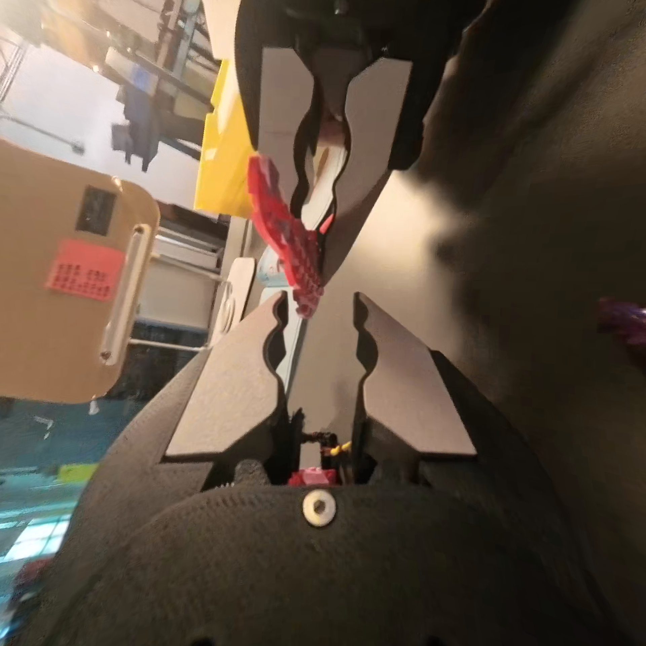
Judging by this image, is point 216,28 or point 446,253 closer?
point 446,253

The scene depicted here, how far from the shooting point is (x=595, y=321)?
0.098m

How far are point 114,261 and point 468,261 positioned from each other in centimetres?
48.1

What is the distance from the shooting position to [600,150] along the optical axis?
0.107 meters

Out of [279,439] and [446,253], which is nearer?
[279,439]

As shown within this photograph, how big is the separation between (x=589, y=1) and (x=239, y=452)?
0.230 m

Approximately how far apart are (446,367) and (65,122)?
604.1 centimetres

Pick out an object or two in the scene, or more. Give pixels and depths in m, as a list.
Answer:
- grey table (402, 244): 0.185 m

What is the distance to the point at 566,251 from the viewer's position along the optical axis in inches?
4.31

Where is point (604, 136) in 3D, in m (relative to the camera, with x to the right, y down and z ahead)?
(0.111, -0.074, 0.107)

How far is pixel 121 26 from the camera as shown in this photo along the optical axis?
395.6cm

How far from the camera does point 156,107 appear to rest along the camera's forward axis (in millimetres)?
1810

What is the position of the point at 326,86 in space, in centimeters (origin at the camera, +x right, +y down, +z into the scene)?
(0.2, -12.1, 13.8)

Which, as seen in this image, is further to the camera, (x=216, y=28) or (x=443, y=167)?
(x=216, y=28)

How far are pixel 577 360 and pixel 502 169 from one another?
100 millimetres

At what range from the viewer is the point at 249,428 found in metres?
0.068

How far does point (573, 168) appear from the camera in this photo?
0.372 ft

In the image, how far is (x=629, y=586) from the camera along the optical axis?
0.261 feet
